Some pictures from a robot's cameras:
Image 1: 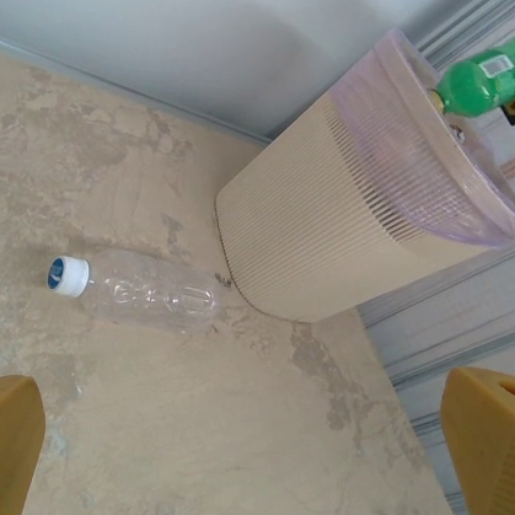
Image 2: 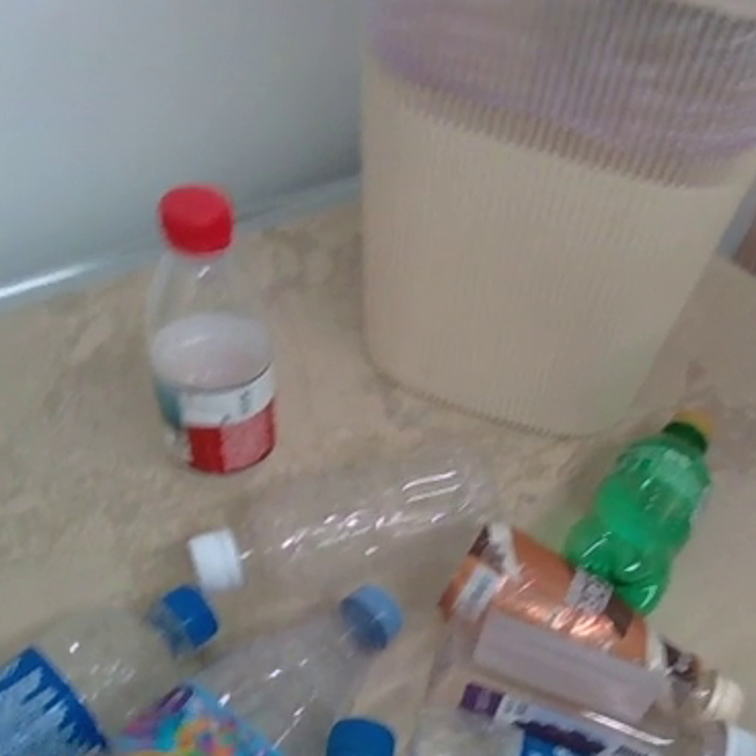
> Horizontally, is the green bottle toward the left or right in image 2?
right
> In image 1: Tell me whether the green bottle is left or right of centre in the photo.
right
